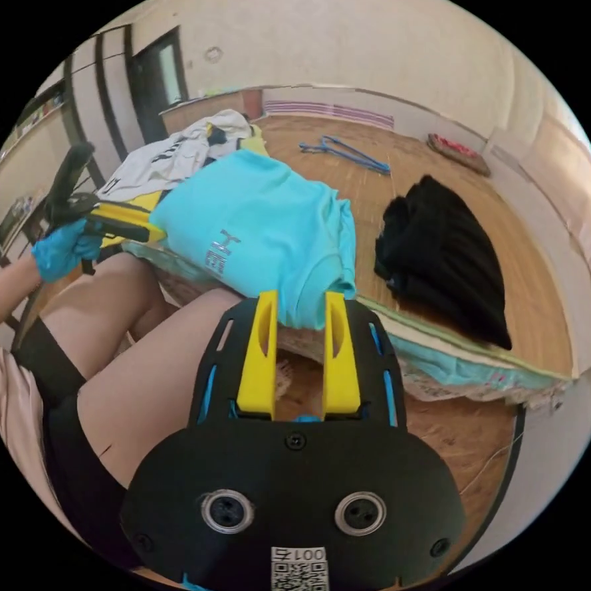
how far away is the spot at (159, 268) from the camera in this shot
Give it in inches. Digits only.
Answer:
13.0
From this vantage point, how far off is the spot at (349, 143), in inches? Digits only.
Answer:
27.7
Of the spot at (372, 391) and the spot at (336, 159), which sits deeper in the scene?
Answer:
spot at (336, 159)
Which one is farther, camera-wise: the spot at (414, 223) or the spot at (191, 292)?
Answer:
spot at (191, 292)
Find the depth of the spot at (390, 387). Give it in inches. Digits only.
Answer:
2.5
